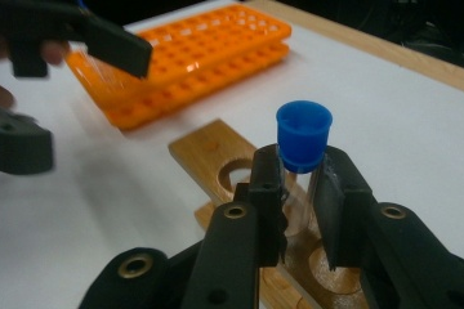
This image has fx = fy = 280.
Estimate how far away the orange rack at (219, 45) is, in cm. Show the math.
Real span ~ 23.4 cm
Edge pixels: (91, 94), (291, 33)
Span in pixels = sqrt((291 - 91)**2 + (94 - 33)**2) = 209 px
Distance = focal length * real span / span in pixels = 280 * 23.4 / 209 = 31.3 cm
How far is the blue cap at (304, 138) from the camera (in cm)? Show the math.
Real span ~ 1.9 cm
Edge pixels: (304, 101), (304, 173)
Span in pixels = 173 - 101 = 72 px
Distance = focal length * real span / span in pixels = 280 * 1.9 / 72 = 7.4 cm
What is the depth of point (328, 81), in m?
0.352
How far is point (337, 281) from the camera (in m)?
0.096
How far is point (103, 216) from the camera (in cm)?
22.1
